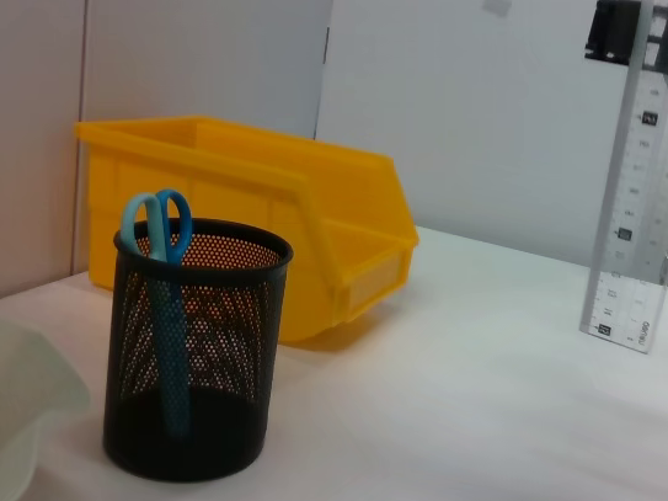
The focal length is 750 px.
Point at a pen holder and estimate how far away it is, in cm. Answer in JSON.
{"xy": [225, 292], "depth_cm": 32.8}
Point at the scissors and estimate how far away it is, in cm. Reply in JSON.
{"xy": [167, 300], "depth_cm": 32.6}
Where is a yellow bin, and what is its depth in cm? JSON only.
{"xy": [329, 198], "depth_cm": 60.4}
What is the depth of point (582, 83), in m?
0.829
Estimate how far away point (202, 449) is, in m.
0.347
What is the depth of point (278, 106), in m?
0.832
